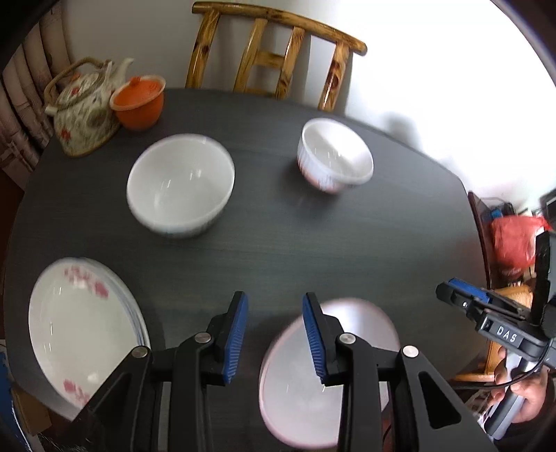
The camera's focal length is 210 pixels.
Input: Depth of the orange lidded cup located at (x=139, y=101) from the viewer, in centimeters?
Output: 20.0
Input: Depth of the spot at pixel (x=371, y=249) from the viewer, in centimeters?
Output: 30.0
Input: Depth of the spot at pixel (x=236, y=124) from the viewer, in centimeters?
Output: 30.5
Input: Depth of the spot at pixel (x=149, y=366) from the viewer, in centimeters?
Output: 5.8
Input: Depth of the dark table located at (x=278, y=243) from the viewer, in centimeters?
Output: 26.2
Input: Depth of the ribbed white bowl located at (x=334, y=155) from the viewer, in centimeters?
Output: 31.2
